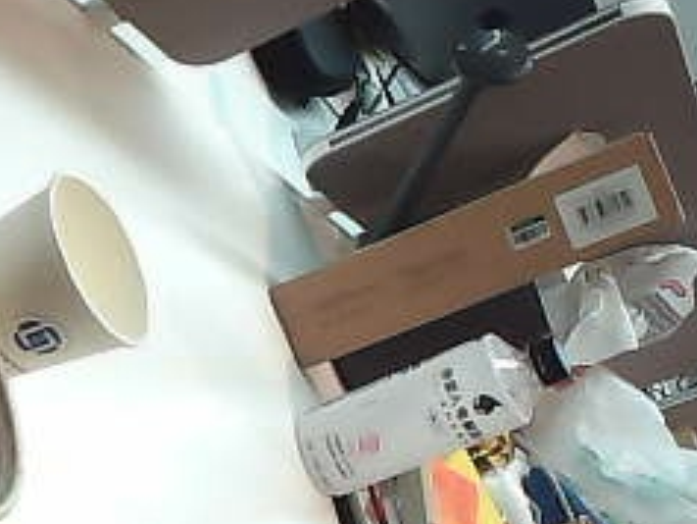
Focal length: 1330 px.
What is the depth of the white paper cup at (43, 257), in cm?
51.6
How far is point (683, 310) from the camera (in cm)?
147.6
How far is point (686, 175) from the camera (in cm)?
135.0
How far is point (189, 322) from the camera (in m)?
0.83
